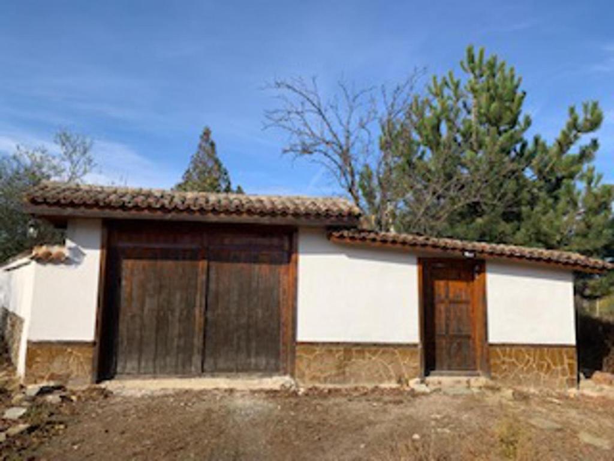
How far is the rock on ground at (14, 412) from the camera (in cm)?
552.3
